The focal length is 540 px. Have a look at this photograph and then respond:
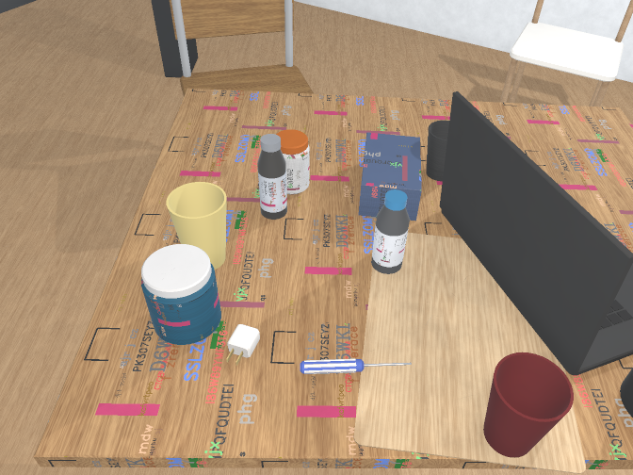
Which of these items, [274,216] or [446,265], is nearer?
[446,265]

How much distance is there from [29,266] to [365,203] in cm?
150.1

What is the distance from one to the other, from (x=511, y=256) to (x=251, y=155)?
0.52 m

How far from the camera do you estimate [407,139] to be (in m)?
0.96

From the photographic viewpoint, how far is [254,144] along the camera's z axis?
3.457ft

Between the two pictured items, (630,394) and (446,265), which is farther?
(446,265)

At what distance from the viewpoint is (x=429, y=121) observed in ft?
3.72

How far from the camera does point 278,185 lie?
0.85 metres

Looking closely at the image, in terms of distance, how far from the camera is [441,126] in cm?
96.4

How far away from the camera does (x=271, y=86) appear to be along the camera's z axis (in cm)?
196.9

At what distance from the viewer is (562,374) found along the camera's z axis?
56.0 cm

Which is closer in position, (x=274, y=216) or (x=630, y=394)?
(x=630, y=394)

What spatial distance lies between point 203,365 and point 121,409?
0.10 meters

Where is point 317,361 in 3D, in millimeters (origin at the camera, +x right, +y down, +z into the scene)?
(2, 153, 674)

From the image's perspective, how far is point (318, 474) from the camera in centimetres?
140.7

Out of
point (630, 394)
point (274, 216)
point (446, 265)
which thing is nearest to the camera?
point (630, 394)

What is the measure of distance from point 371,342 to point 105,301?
14.41 inches

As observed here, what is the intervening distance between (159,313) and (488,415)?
1.310ft

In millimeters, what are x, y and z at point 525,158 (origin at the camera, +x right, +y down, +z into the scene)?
(252, -95, 643)

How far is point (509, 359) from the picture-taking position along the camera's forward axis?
0.58 metres

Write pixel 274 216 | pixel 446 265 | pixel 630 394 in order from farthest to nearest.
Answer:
1. pixel 274 216
2. pixel 446 265
3. pixel 630 394

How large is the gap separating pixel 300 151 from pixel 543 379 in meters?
0.50

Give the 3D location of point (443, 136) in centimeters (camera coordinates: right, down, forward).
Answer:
(23.0, -18.4, 97.5)
